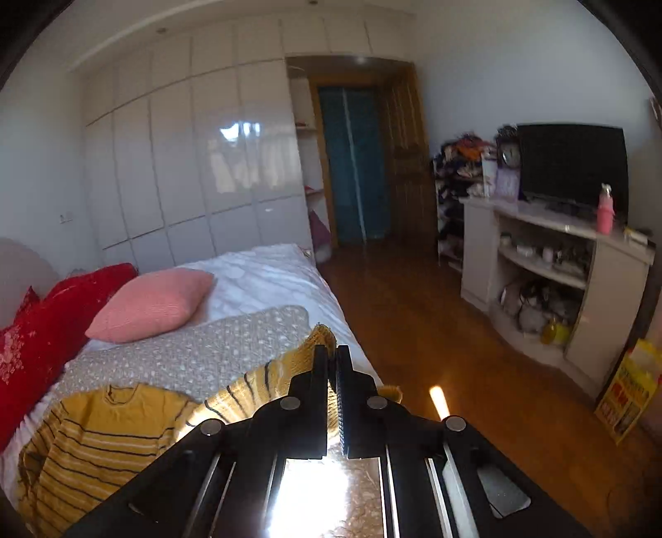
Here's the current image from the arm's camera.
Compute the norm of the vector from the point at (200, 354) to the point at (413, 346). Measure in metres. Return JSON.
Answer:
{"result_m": 1.04}
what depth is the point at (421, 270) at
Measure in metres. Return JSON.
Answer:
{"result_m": 2.10}
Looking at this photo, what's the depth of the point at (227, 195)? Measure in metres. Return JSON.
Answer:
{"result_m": 1.92}
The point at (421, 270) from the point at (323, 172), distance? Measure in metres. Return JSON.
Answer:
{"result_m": 1.46}
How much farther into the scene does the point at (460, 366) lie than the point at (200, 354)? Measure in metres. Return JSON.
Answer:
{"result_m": 0.49}
